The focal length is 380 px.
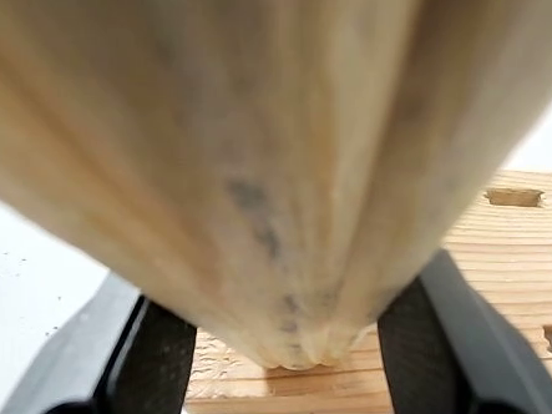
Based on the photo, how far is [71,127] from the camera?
0.142 feet

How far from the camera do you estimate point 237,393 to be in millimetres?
120

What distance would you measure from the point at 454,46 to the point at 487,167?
0.78 inches

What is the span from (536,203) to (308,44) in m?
0.185

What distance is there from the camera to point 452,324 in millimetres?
59

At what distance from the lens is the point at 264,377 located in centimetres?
12.2

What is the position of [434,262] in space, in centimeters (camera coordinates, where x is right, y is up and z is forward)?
(3.0, -1.0, 6.9)

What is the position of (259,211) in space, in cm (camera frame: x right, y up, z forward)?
(-0.2, -0.1, 5.2)

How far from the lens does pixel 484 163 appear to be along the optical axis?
0.049m

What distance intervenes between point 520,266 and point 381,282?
0.385 feet

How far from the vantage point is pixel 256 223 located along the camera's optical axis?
0.054 meters

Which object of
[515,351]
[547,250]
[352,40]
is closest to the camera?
[352,40]

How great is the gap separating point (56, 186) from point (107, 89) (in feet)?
0.052

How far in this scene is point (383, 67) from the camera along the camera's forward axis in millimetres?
38

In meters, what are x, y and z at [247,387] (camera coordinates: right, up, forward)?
(-0.009, -0.057, 0.121)

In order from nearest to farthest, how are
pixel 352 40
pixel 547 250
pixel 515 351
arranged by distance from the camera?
pixel 352 40 → pixel 515 351 → pixel 547 250

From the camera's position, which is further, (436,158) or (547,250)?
(547,250)

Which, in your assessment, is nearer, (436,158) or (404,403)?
(436,158)

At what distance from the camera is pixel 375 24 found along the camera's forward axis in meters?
0.035

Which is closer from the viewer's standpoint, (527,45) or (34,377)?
(527,45)

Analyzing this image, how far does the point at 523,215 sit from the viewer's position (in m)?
0.164

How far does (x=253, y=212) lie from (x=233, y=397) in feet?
0.297
